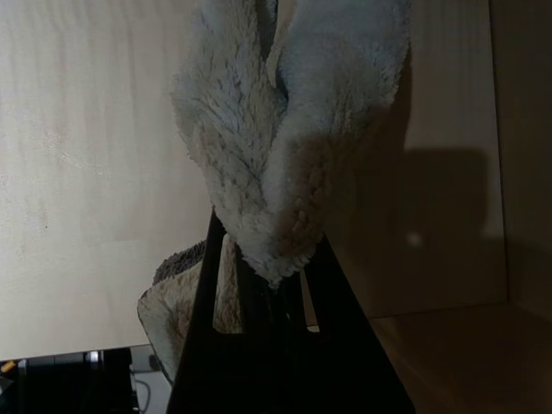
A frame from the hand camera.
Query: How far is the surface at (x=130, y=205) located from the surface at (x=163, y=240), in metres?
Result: Roughly 0.031 m
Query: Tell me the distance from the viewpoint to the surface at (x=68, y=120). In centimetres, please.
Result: Roughly 27.6 cm
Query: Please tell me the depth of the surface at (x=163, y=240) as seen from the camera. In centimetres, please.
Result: Roughly 28.5 cm
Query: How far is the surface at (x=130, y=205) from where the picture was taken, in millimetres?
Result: Roughly 282 mm
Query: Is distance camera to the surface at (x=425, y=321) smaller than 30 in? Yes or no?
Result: Yes
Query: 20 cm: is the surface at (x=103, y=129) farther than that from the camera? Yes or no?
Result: Yes
